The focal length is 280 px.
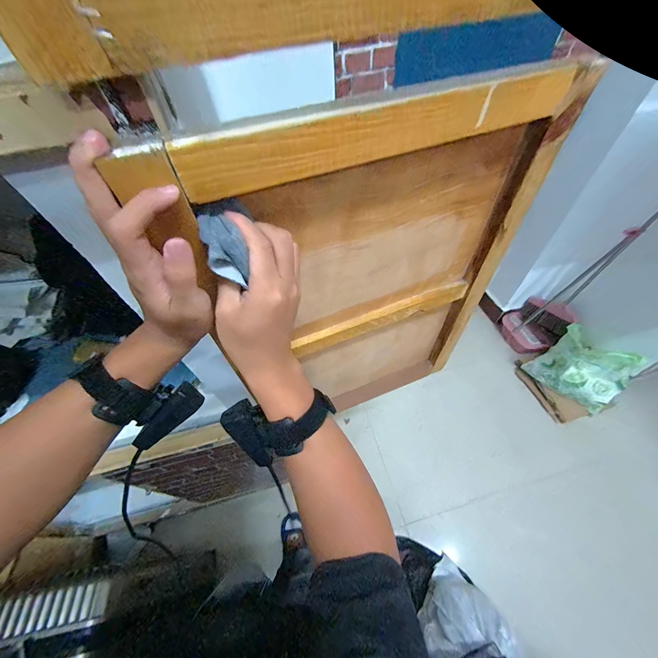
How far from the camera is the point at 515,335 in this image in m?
1.543

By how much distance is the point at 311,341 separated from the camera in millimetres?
402

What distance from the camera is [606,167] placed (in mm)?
985

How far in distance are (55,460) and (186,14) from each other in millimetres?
314

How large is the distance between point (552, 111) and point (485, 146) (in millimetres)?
54

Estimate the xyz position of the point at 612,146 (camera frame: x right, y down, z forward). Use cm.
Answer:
(96.1, -61.8, 94.5)

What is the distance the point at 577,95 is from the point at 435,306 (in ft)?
0.881

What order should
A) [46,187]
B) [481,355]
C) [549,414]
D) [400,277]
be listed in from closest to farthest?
[46,187], [400,277], [549,414], [481,355]

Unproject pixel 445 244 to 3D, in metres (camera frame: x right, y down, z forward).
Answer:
(0.155, -0.113, 0.372)

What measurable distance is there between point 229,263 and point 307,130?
11.0 cm

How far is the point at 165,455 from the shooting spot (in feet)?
1.987

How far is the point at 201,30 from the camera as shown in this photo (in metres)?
0.141

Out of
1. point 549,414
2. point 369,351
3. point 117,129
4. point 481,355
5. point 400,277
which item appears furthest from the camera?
point 481,355

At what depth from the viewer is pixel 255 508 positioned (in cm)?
122.5

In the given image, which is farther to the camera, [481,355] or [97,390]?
[481,355]

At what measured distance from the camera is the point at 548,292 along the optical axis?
1531mm

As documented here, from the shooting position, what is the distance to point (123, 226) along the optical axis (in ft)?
0.595

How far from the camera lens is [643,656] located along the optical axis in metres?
1.004

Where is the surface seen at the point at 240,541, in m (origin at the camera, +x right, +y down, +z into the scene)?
(-0.367, 0.888, 1.164)

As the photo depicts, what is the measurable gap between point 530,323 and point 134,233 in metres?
1.778

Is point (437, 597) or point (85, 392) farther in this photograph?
point (437, 597)

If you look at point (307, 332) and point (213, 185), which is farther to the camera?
point (307, 332)

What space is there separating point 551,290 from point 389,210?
1.678 m
